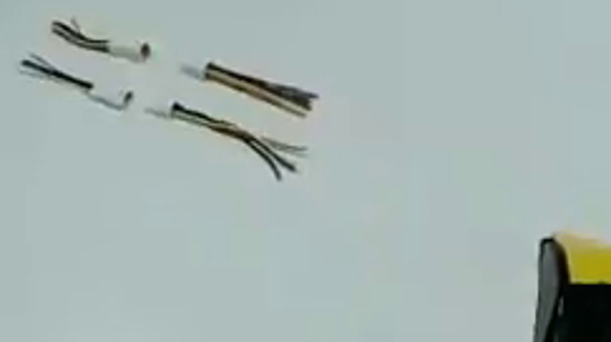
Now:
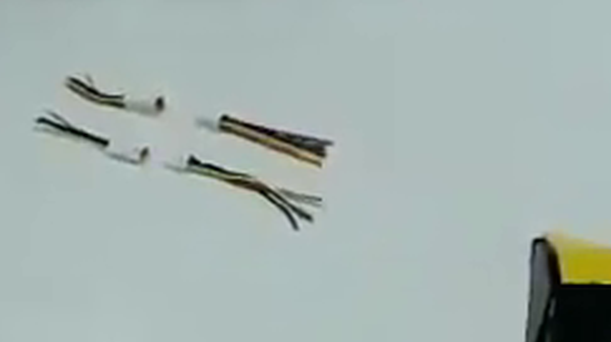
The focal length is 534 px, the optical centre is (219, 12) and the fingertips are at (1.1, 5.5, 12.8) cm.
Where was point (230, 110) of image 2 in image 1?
[216, 59]
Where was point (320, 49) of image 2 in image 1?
[309, 5]
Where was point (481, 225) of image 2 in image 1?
[469, 189]
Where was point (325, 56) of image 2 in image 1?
[314, 13]
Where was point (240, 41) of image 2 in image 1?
out of view
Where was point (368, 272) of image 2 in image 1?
[353, 228]
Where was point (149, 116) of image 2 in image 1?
[134, 62]
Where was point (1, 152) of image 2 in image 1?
out of view
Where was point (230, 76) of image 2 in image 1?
[220, 29]
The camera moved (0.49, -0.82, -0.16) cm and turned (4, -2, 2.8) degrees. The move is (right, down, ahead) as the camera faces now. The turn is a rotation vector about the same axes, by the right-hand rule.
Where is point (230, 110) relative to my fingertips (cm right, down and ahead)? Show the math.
In image 1: (216, 59)
Lens distortion: too large to triangulate
Depth by eye ~ 32.4 cm
Right of the camera = (x - centre x) * depth / focal length = (230 - 219) * 32.4 / 534 = 0.7 cm
Down from the camera = (y - centre y) * depth / focal length = (110 - 12) * 32.4 / 534 = 5.9 cm
From the fingertips = (right, down, depth) - fingertips = (0.7, 5.9, 32.4) - (1.1, 5.5, 12.8) = (-0.4, 0.4, 19.6) cm
Between the fingers? no
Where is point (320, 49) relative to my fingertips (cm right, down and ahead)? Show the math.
In image 1: (309, 5)
Lens distortion: small
With the camera's turn undone = (309, 5) rotated by (-4, 2, -2.8) degrees = (329, 37)
Shift in y = 37 - 49 = -12 px
Pixels from centre = 37 - 12 = 25 px
Depth = (focal length * move down - pixels from centre * move ahead) / shift = (534 * (-0.82) - 25 * (-0.16)) / (-12) = (-437.88 - (-4)) / (-12) = -433.88 / (-12) = 36.2 cm
Right of the camera ~ 7.0 cm
Down from the camera ~ 2.5 cm
From the fingertips = (right, down, depth) - fingertips = (7.0, 2.5, 36.2) - (1.1, 5.5, 12.8) = (5.9, -3.0, 23.4) cm
Between the fingers? no
